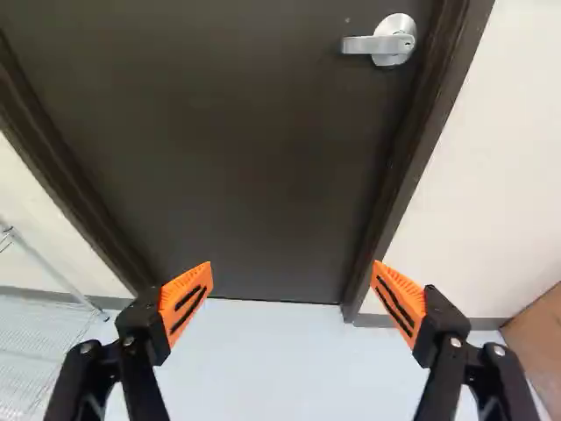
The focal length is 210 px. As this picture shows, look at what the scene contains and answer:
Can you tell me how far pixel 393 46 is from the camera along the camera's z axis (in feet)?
1.139

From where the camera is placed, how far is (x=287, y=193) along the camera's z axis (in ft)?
2.007

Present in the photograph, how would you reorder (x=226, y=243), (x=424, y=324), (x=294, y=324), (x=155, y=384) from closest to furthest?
(x=155, y=384)
(x=424, y=324)
(x=226, y=243)
(x=294, y=324)

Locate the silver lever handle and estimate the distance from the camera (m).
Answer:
(380, 42), 0.348 m

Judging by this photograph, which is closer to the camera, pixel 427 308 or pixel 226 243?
pixel 427 308

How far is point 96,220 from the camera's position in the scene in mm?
710

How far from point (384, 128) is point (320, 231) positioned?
359mm

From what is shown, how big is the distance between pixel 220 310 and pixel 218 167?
2.655 feet

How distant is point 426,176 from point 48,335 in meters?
1.689

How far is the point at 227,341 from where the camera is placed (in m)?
0.974

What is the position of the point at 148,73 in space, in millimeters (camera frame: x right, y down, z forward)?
(-296, -311, 439)

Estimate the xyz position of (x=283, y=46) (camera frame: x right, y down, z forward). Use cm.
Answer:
(-0.8, -32.5, 38.9)

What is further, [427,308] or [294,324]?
[294,324]

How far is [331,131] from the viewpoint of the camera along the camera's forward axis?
1.584ft

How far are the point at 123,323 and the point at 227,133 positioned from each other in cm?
48.6

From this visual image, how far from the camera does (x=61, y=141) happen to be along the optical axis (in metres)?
0.557

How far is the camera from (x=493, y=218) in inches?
21.42

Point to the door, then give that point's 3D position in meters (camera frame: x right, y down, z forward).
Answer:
(218, 159), at (-0.185, -0.161, 0.559)

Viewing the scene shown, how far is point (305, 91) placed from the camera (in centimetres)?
43.6
